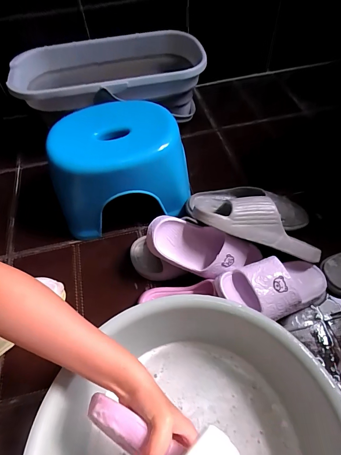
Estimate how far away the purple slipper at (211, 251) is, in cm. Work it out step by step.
Edges: (153, 219), (255, 261)
Physical span across the line of sight ≈ 21.1 cm
Span in pixels = √((255 - 153)² + (261 - 219)²) = 110 px
Focal length ≈ 280 px
Distance = focal length × physical span / span in pixels = 280 × 21.1 / 110 = 53.7 cm
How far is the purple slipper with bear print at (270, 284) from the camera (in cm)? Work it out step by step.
Edges: (225, 298), (316, 266)
Physical span across the line of sight ≈ 17.4 cm
Span in pixels = √((316 - 225)² + (298 - 266)²) = 96 px
Distance = focal length × physical span / span in pixels = 280 × 17.4 / 96 = 50.8 cm
